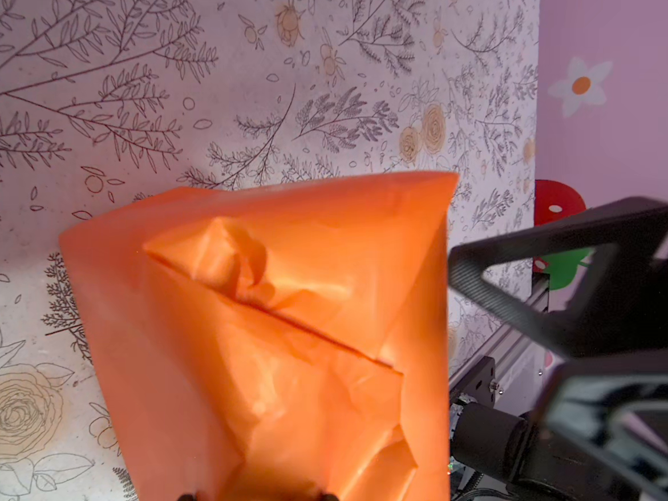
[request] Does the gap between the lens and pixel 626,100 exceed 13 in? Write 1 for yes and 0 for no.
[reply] 1
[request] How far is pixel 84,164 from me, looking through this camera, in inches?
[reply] 5.9 in
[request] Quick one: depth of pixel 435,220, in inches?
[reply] 4.3 in
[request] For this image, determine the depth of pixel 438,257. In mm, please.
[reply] 114 mm
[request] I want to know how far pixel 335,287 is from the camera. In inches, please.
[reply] 3.3 in
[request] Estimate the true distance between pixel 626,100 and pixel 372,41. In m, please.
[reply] 0.380 m
